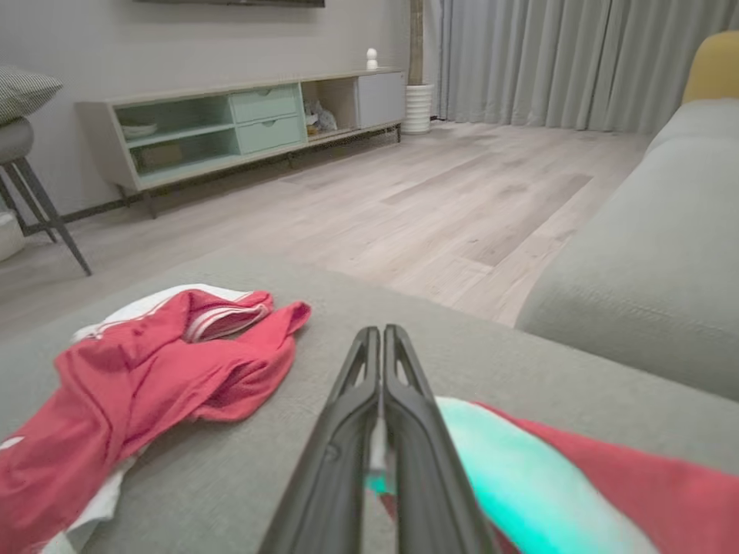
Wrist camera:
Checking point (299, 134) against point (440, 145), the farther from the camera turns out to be point (440, 145).
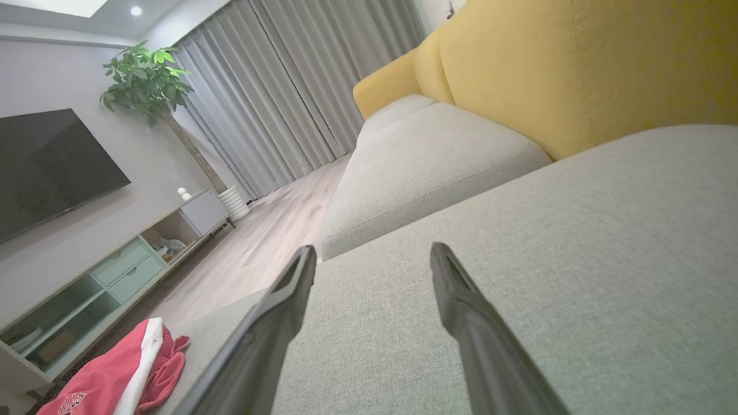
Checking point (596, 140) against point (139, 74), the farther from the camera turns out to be point (139, 74).
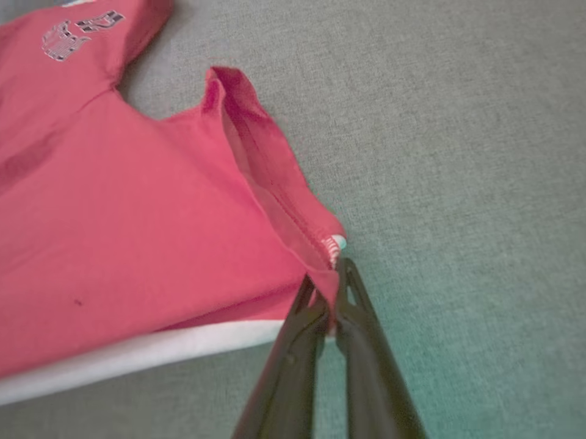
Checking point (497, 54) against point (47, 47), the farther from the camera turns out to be point (47, 47).
